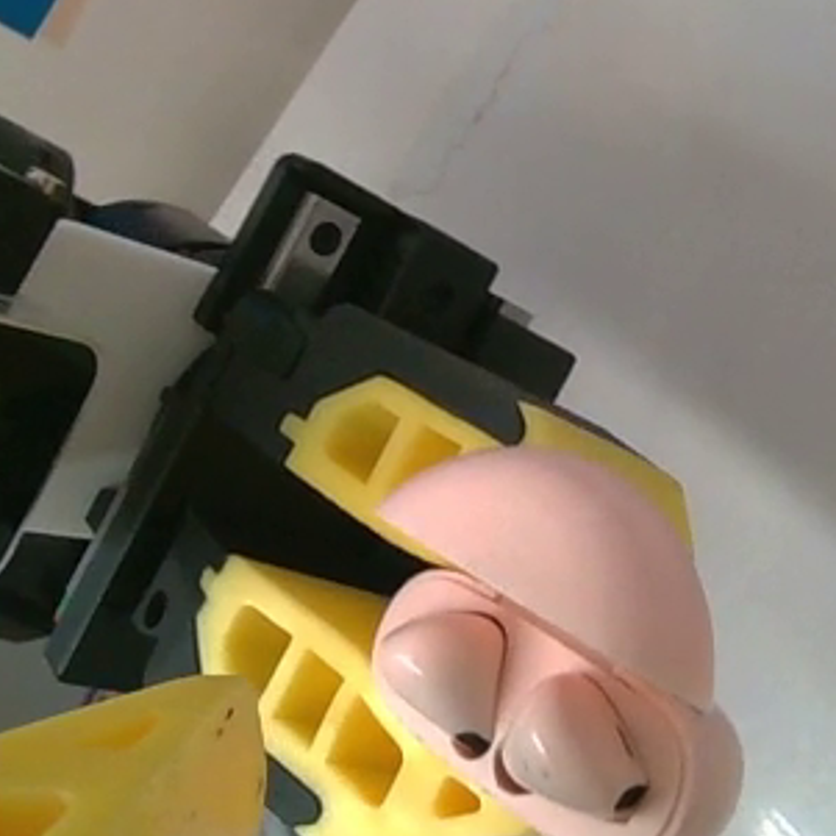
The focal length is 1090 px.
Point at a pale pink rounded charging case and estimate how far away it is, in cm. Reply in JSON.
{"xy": [548, 665], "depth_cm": 12.3}
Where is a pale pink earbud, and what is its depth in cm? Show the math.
Pixel: (437, 659)
Edges: (409, 623), (495, 706)
Size in the image = √((495 - 409)² + (706 - 623)²) = 120 px
Actual size ≈ 1.4 cm
Depth = focal length × actual size / size in the image = 1090 × 1.4 / 120 = 12.7 cm
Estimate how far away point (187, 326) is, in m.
0.19
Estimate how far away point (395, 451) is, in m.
0.15
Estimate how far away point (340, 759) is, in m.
0.15
